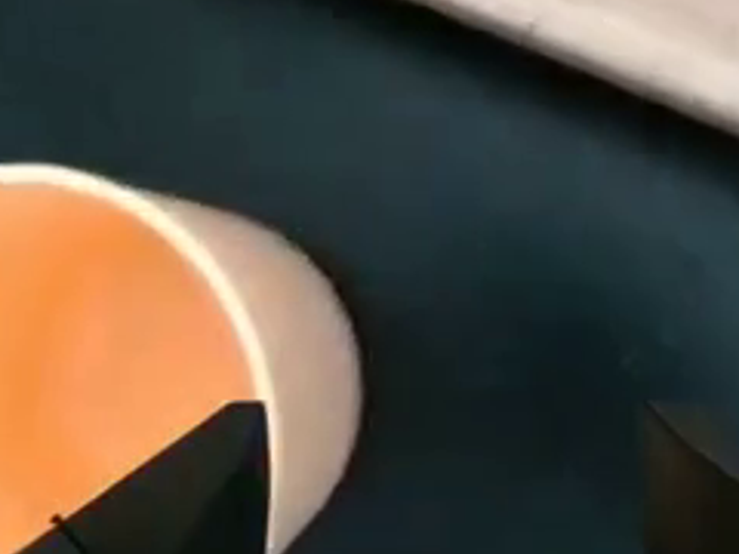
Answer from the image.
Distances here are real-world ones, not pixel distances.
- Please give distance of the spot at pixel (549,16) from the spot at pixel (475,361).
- 8.3 cm
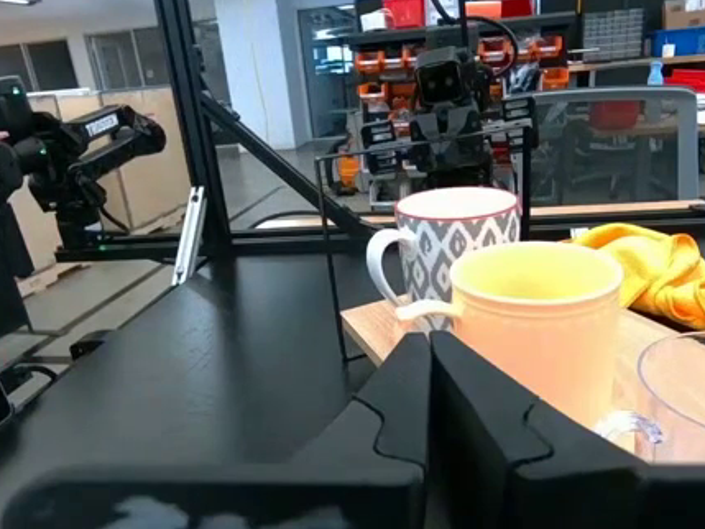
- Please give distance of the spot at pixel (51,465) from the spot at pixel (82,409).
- 6.9 cm
